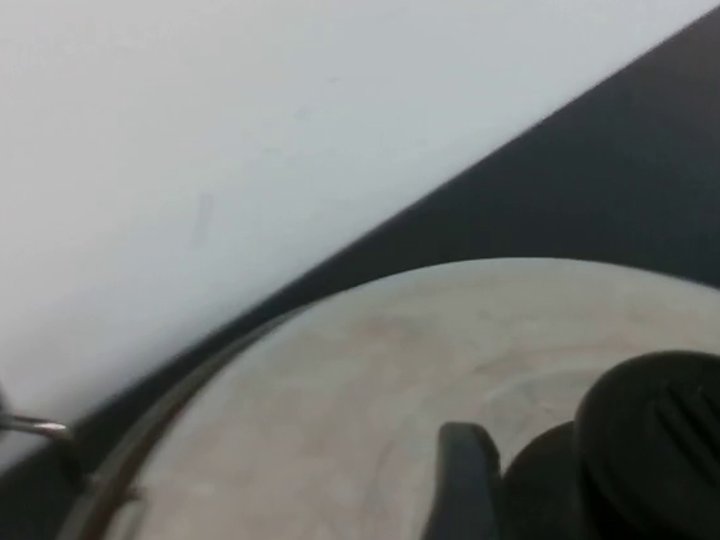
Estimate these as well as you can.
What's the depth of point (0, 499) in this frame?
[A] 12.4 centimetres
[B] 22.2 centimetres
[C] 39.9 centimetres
C

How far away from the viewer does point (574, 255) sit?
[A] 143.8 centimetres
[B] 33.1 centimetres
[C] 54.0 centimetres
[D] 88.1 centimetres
C

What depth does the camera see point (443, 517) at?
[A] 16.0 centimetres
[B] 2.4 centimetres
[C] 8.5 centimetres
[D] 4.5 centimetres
C

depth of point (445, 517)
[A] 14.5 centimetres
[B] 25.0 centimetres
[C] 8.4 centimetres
C

